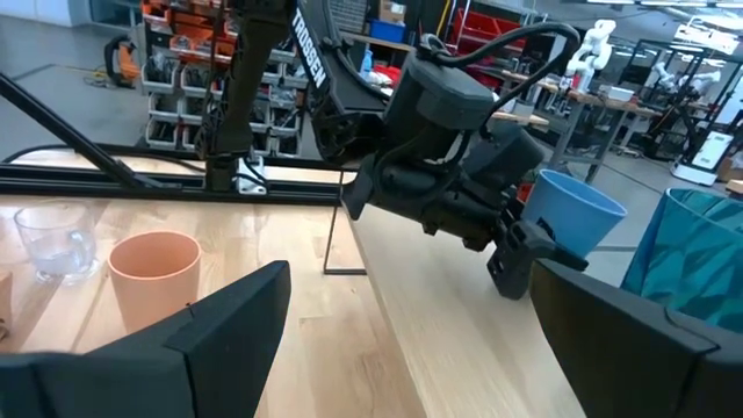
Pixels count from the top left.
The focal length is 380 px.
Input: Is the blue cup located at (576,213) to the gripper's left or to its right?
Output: Right.
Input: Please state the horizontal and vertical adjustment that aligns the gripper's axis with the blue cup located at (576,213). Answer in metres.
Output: Right 0.162 metres; down 0.058 metres.
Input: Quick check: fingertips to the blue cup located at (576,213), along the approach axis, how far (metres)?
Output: About 0.202 metres.
